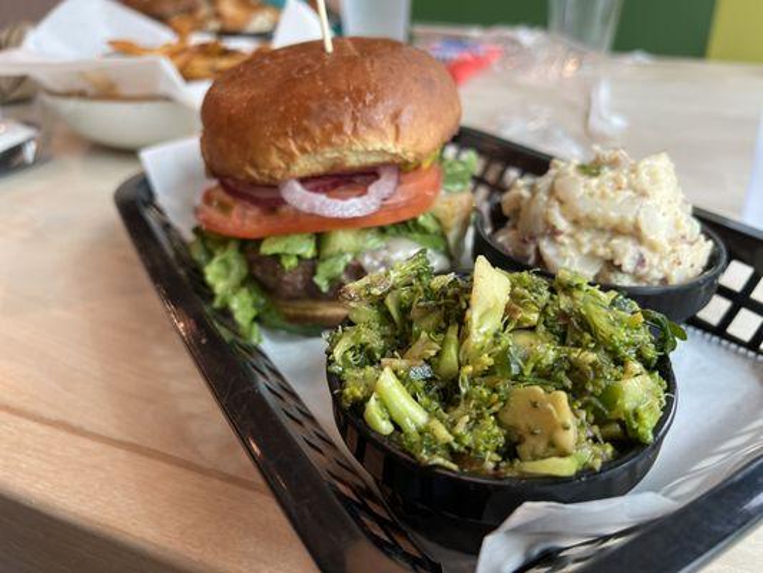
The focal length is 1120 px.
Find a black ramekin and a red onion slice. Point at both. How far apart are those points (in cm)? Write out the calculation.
Black ramekin: pixel (481, 494), depth ≈ 29.5 cm
Red onion slice: pixel (342, 205), depth ≈ 40.8 cm
Difference across the image ≈ 9.4 cm
Depth difference = 40.8 − 29.5 = 11.3 cm
Total distance = √(difference across the image² + depth difference²) = √(9.4² + 11.3²) = 14.7 cm
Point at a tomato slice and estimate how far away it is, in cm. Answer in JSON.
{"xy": [297, 222], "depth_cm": 41.1}
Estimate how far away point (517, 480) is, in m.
0.294
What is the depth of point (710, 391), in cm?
37.0
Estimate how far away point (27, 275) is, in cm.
46.4
